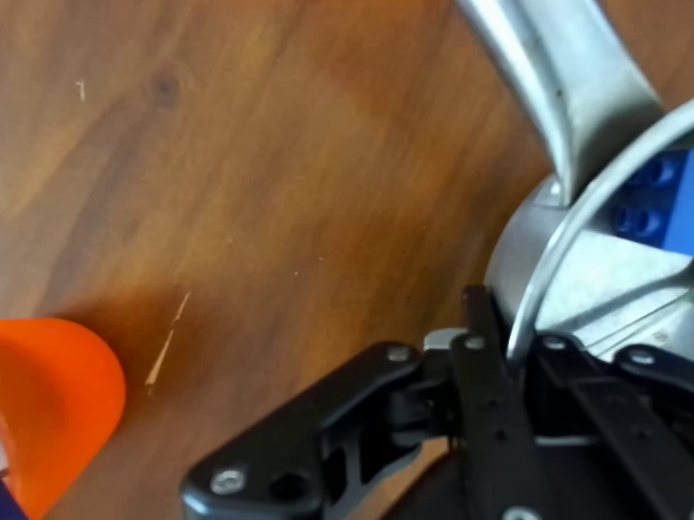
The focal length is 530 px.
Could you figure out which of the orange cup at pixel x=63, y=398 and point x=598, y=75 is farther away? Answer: The orange cup at pixel x=63, y=398.
